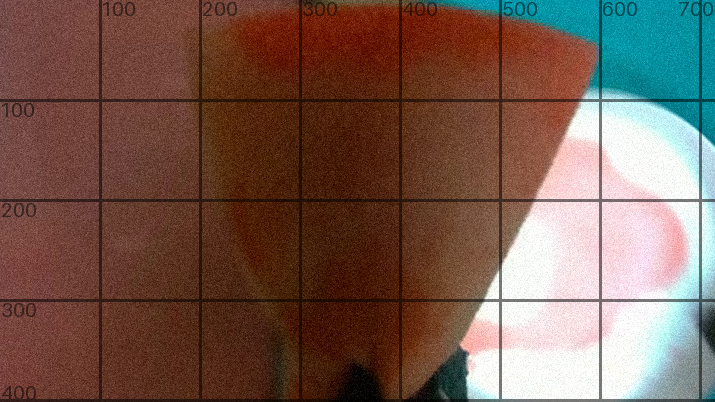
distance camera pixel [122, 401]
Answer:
287 mm
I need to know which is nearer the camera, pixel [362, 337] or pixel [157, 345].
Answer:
Pixel [362, 337]
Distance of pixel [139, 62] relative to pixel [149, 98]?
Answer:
18 mm
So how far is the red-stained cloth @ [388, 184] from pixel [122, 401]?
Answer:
263 mm
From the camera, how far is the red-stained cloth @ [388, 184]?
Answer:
84 mm
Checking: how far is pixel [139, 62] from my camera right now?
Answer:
270 mm
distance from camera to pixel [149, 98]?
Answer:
272 mm
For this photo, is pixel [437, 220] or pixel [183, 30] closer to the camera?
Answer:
Pixel [437, 220]
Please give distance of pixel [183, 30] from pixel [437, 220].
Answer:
225 mm
